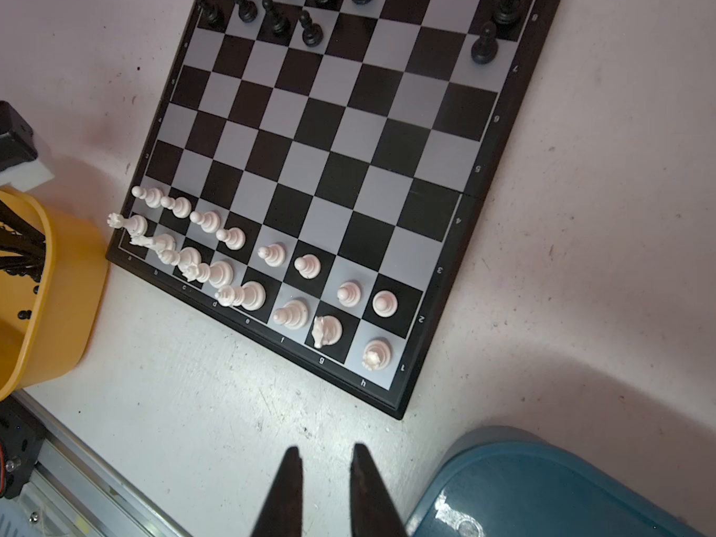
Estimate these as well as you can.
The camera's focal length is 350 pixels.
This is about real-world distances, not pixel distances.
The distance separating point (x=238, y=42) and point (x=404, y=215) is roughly 19.6 cm.
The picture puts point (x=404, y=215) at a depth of 24.1 cm.
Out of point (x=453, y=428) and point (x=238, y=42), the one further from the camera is point (x=238, y=42).
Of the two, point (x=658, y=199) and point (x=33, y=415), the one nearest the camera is point (x=658, y=199).
